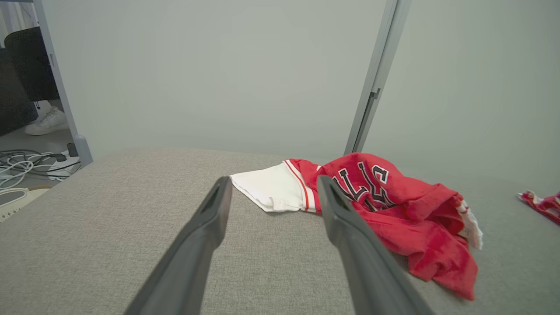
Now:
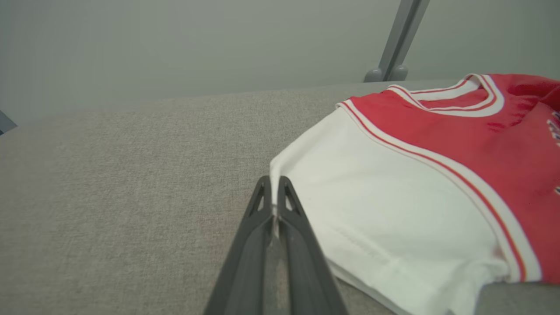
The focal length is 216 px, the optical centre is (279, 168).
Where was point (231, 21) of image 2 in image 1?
[256, 120]
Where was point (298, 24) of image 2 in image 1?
[294, 127]
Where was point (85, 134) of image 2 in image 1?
[180, 154]
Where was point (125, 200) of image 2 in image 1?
[203, 175]
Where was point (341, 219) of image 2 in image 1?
[285, 188]
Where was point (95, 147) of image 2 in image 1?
[186, 159]
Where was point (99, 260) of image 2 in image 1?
[193, 189]
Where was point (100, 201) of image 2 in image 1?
[192, 174]
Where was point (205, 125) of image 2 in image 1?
[237, 160]
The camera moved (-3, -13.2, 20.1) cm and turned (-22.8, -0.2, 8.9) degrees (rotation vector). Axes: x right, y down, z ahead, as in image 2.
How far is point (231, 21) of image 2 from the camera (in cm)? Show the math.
Match in image 1: (256, 120)
Lens distortion: small
Corrected for the turn = (256, 120) rotated by (22.8, 0.2, -8.9) degrees = (236, 21)
Parallax in x = 236 - 231 = 5 px, too small to triangulate
Depth ≈ 41.2 cm
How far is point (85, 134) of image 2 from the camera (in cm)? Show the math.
Match in image 1: (180, 154)
Lens distortion: too large to triangulate
Depth ≈ 20.0 cm
